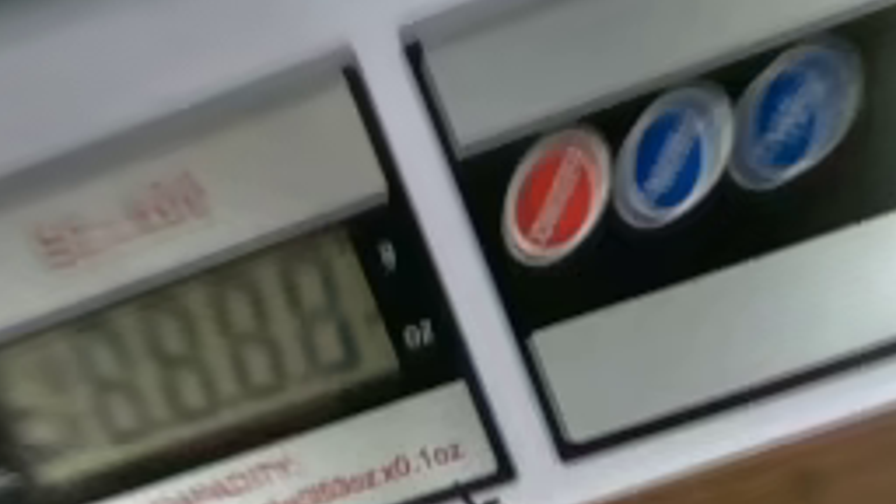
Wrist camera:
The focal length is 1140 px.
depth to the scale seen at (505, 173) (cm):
13.3
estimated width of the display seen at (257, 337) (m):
0.020
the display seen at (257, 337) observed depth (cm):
13.8
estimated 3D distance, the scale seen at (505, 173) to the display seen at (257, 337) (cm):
3.7
